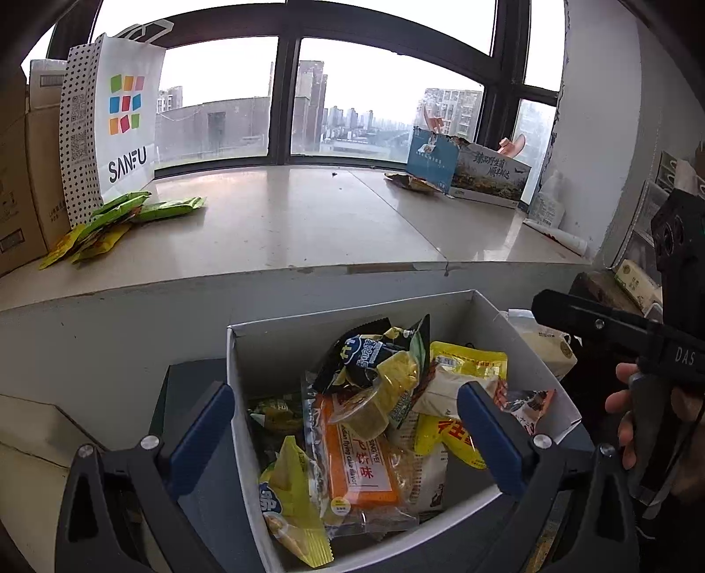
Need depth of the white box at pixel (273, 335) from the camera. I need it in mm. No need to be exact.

242 millimetres

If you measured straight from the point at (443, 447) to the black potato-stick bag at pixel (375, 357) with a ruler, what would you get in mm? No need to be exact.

108 millimetres

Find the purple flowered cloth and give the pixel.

This image doesn't seem to have a purple flowered cloth in it.

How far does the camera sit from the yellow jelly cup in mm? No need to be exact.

196 millimetres

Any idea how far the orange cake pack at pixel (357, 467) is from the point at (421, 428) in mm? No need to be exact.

70 millimetres

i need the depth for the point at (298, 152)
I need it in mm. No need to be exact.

708 millimetres

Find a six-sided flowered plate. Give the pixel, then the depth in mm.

There isn't a six-sided flowered plate in this view.

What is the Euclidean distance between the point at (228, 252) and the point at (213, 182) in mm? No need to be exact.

353 millimetres

